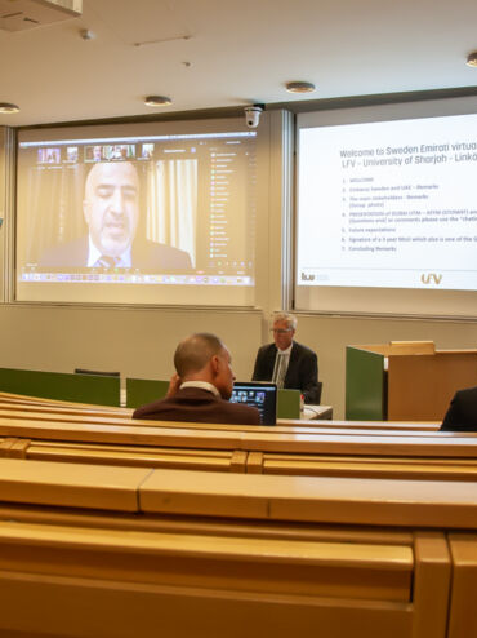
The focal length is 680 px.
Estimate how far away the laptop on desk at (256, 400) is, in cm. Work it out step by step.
Edge pixels: (229, 399), (277, 399)
True span: about 21.7 cm
Apparent span = 277 - 229 = 48 px
Depth = focal length * true span / apparent span = 680 * 21.7 / 48 = 307.4 cm
